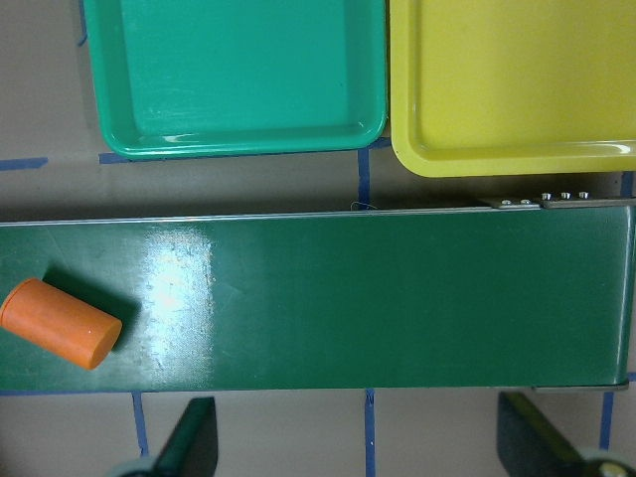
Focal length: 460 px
Does aligning the hand with the orange plastic cylinder involve moving right? Write 1 for yes and 0 for no. -> 0
how far forward along the gripper's pointing direction is the orange plastic cylinder relative to the finger tips -> 20.6 centimeters from the fingertips.
